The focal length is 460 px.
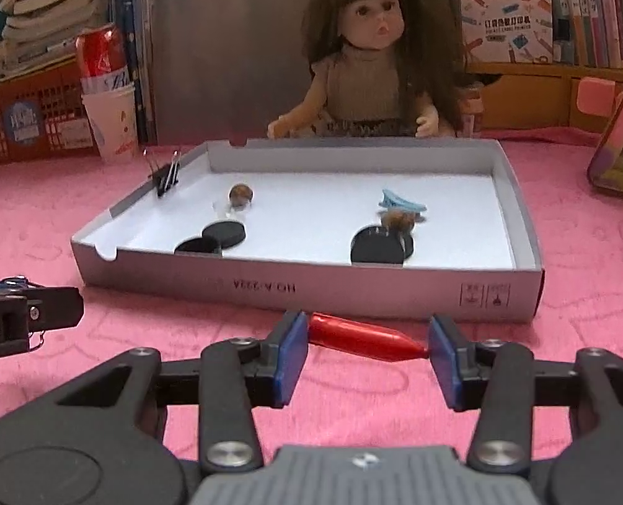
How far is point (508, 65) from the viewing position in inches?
19.24

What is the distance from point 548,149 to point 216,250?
391 mm

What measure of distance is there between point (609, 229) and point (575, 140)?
8.99 inches

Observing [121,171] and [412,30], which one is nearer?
[412,30]

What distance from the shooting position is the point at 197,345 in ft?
0.816

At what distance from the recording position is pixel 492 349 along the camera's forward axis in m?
0.098

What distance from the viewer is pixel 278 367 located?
0.345 ft

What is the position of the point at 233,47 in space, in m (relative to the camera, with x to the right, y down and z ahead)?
(-0.109, -0.266, 0.563)

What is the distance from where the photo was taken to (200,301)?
0.926 feet

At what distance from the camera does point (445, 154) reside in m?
0.419

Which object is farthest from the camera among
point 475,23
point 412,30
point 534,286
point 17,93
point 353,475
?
point 17,93

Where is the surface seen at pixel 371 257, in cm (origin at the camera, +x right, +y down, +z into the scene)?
(3.6, 0.3, 27.8)

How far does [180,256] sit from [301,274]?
74mm

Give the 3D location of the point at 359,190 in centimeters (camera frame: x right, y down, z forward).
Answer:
(4.2, -5.5, 40.8)

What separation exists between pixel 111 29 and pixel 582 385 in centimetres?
60.8

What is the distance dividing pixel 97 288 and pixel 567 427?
11.86 inches

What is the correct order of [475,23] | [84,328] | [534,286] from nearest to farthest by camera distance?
[534,286] → [84,328] → [475,23]

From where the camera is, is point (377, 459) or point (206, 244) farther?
point (206, 244)

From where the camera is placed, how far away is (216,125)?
590mm

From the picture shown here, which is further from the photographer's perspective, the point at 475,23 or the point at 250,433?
the point at 475,23

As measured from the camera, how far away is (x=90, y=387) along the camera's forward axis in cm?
8.0

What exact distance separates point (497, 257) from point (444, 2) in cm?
31.8

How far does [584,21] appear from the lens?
1.467ft
